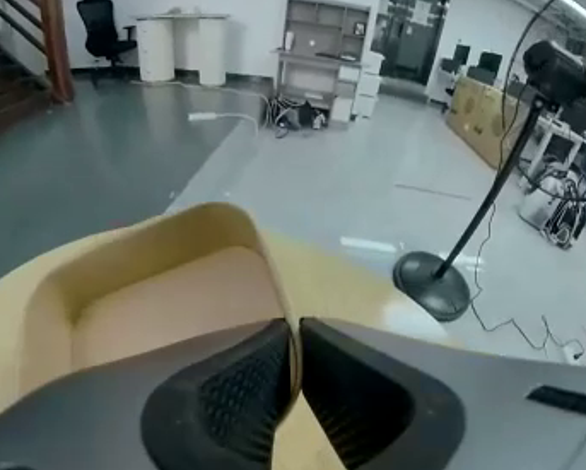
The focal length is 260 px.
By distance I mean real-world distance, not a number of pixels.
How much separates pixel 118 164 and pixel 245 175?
84.0 cm

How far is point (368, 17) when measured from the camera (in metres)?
2.073

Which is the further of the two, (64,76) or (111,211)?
(64,76)

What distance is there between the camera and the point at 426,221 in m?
1.667

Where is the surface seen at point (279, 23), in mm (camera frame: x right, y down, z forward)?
(-140, -2311, 2235)

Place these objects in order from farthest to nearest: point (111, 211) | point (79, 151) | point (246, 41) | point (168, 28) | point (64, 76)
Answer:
1. point (246, 41)
2. point (168, 28)
3. point (64, 76)
4. point (79, 151)
5. point (111, 211)

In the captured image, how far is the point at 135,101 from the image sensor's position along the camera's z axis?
1.827 m

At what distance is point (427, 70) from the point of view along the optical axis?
4114 millimetres

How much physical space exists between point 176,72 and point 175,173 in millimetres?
2496

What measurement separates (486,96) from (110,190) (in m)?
4.023

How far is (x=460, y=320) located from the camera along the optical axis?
3.732 ft

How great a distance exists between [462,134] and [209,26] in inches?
140.05

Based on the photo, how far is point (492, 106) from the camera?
2.479m

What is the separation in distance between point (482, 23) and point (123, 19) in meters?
5.932

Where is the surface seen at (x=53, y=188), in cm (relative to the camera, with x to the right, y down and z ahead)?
(-112.6, -17.4, 92.7)

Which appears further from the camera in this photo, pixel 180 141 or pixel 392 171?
pixel 392 171

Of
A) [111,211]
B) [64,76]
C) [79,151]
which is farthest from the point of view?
[64,76]

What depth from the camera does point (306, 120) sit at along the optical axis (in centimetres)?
242.8

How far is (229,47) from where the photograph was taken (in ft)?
8.015

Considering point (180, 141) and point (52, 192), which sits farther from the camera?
point (180, 141)

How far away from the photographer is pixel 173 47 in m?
2.273

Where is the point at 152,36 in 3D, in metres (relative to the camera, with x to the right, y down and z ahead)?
(-1.485, -2.031, 1.981)

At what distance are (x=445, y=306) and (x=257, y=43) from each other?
304.6 cm
